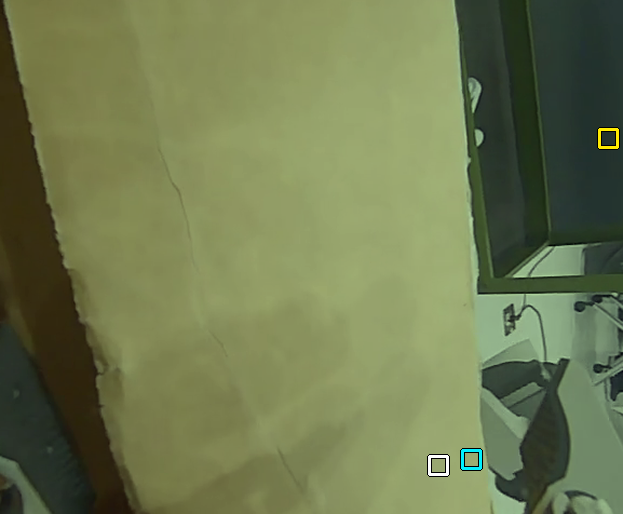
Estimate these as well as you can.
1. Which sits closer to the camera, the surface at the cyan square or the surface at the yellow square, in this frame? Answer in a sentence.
Checking the surface at the cyan square against the surface at the yellow square, the one with less depth is the surface at the cyan square.
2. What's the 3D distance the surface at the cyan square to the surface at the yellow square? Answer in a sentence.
The distance separating the surface at the cyan square and the surface at the yellow square is roughly 123.0 centimeters.
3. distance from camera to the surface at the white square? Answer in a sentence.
The surface at the white square is at a depth of 16.0 centimeters.
